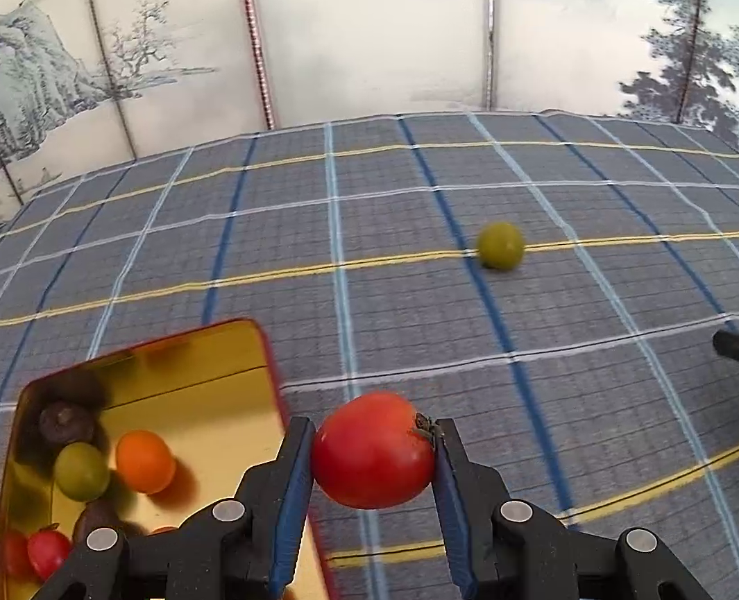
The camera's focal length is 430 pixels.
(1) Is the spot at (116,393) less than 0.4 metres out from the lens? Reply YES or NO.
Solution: YES.
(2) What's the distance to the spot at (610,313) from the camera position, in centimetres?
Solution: 28.5 centimetres.
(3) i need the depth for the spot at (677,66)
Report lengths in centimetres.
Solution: 69.3 centimetres.
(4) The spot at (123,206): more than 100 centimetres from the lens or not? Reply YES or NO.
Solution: NO.
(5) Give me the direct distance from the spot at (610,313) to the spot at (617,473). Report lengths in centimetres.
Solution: 13.1 centimetres.
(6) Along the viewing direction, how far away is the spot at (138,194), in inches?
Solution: 19.1 inches.
